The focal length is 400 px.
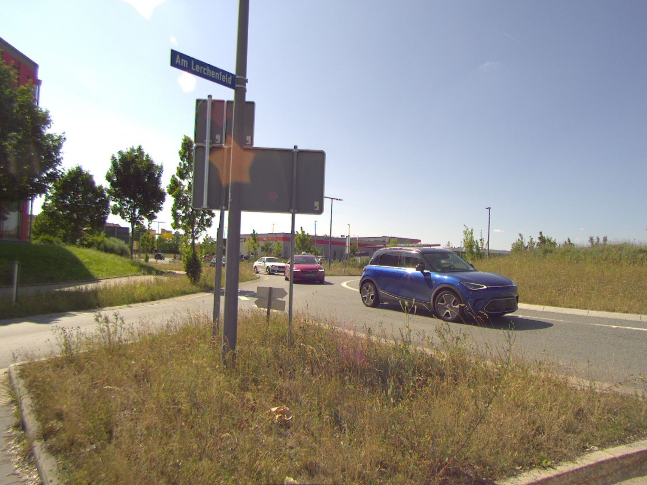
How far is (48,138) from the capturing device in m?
15.1

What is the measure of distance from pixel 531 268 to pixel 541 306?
5120mm

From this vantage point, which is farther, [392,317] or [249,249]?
[249,249]

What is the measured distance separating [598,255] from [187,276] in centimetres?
1696

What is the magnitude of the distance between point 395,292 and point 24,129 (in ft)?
43.5

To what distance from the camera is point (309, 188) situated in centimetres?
574

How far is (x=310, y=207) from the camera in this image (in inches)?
226

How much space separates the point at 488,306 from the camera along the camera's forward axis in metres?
9.04

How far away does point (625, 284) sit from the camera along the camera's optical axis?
41.0 feet

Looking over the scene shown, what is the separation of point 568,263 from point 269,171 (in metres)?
14.2

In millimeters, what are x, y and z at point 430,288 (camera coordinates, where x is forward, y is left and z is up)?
(9172, -2431, -1014)

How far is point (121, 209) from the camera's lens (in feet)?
88.9

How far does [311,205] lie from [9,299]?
7851mm

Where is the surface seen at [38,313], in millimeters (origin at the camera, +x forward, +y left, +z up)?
(8718, 6460, -1535)

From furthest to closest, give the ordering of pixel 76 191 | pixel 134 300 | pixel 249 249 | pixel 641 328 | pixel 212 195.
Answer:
pixel 249 249 → pixel 76 191 → pixel 134 300 → pixel 641 328 → pixel 212 195

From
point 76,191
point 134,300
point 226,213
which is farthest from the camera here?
point 76,191

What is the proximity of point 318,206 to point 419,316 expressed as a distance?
4521 millimetres

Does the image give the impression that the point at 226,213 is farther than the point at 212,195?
No

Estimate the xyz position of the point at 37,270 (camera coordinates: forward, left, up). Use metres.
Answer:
(15.30, 11.35, -1.05)

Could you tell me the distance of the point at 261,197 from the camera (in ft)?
18.7

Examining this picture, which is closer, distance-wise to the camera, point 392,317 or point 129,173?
point 392,317

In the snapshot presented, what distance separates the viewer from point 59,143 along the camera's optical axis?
51.3 ft

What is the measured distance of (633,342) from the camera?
6783 mm
